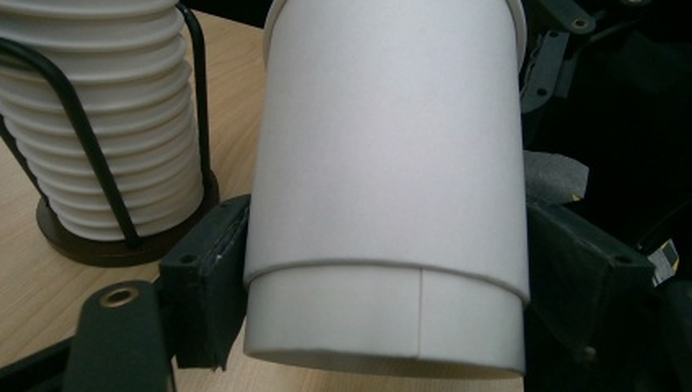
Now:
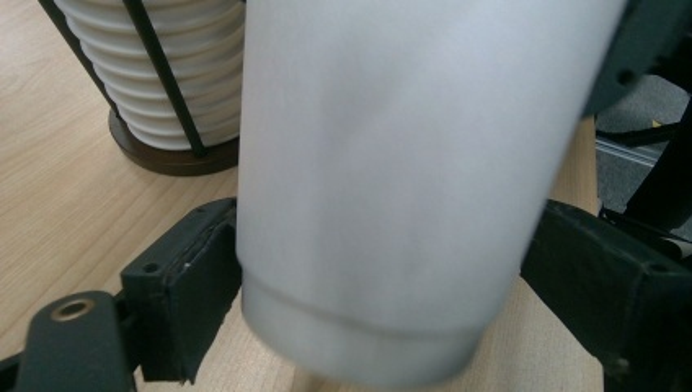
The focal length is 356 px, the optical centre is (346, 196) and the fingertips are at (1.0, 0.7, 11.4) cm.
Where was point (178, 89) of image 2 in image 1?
[115, 184]
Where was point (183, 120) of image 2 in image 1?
[117, 213]
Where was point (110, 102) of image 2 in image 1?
[41, 193]
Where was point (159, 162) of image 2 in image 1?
[87, 254]
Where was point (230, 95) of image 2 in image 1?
[169, 188]
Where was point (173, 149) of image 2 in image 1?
[105, 240]
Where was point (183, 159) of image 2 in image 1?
[114, 250]
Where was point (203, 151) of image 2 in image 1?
[136, 241]
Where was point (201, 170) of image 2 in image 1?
[133, 261]
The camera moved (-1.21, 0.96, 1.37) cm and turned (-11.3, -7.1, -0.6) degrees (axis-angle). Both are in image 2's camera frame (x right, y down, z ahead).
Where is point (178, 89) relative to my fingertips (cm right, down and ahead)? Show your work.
Match in image 1: (115, 184)
Lens distortion: small, but the shift is too small to rely on once the turn is undone
Depth ≈ 17.5 cm
Right of the camera = (x - centre x) × depth / focal length = (178 - 346) × 17.5 / 356 = -8.3 cm
Down from the camera = (y - centre y) × depth / focal length = (89 - 196) × 17.5 / 356 = -5.3 cm
From the fingertips = (right, down, depth) - fingertips = (-8.3, -5.3, 17.5) - (1.0, 0.7, 11.4) = (-9.3, -6.0, 6.1) cm
Between the fingers? no
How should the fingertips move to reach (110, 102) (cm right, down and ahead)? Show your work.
Match in image 1: (41, 193)
Lens distortion: small, but the shift is too small to rely on once the turn is undone
Depth ≈ 21.2 cm
Right of the camera ≈ -14.3 cm
Down from the camera ≈ -5.7 cm
From the fingertips = (right, down, depth) - fingertips = (-14.3, -5.7, 21.2) - (1.0, 0.7, 11.4) = (-15.3, -6.4, 9.8) cm
Between the fingers? no
